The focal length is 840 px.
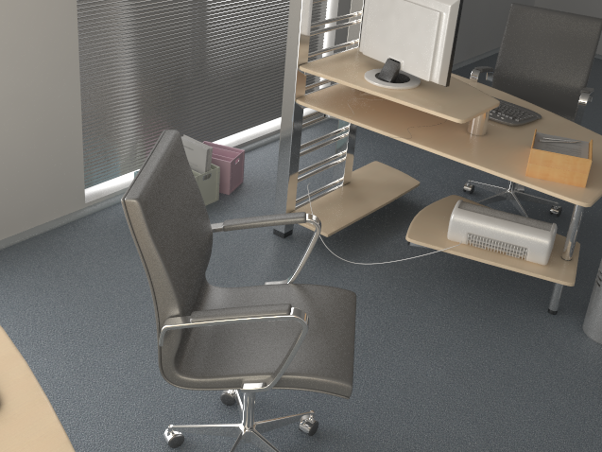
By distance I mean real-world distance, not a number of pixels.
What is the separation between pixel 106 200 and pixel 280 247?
0.95m

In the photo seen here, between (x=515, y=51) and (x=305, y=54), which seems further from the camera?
(x=515, y=51)

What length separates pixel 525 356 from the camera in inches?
136

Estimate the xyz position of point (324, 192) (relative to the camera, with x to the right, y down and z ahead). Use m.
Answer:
(0.12, -0.18, 4.35)

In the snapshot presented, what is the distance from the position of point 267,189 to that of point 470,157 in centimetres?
152

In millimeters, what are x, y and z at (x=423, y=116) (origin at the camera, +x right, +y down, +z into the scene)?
(546, -486, 3712)

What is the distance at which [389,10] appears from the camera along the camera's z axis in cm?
354

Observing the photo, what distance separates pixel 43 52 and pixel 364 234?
1.76m

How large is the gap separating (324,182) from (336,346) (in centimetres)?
232

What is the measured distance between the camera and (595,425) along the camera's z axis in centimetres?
310

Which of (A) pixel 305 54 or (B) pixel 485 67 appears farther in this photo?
(B) pixel 485 67

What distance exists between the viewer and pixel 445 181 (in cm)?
488

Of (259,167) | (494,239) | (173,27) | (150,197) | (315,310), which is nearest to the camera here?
(150,197)

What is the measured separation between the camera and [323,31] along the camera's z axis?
3.81 metres

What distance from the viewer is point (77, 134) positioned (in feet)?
13.1

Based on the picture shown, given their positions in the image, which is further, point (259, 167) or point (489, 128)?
point (259, 167)

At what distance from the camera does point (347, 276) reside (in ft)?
12.7

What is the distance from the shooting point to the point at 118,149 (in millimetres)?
4326

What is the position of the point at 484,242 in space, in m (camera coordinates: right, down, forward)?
(0.78, 0.07, 3.58)

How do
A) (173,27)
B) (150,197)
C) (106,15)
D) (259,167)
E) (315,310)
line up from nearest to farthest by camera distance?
(150,197)
(315,310)
(106,15)
(173,27)
(259,167)

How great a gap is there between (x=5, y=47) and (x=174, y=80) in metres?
1.11

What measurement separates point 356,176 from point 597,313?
150cm

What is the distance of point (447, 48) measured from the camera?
3387mm
